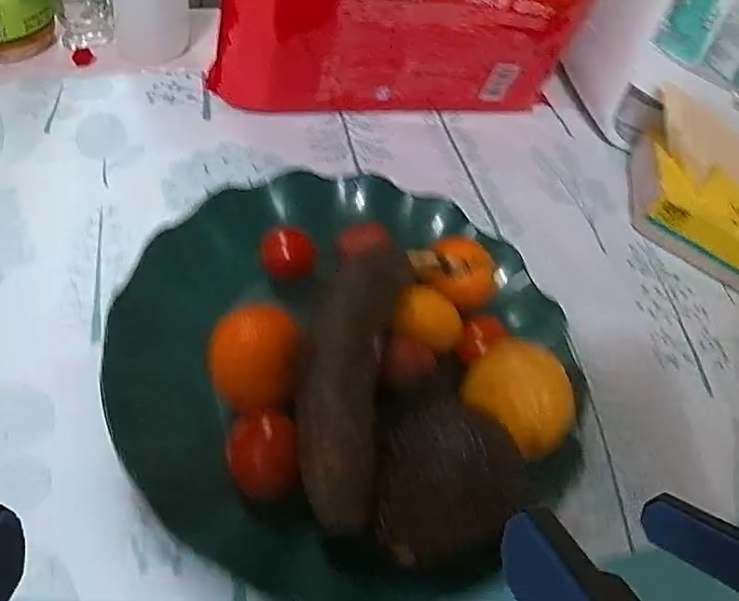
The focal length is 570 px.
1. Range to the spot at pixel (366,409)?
0.226 metres from the camera.
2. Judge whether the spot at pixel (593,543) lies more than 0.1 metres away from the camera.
yep
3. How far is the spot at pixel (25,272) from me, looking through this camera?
The camera is 0.279 metres from the spot at pixel (25,272).
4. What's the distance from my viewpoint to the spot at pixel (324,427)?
The spot at pixel (324,427) sits about 0.219 metres away.
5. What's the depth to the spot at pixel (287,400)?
Approximately 0.241 metres.
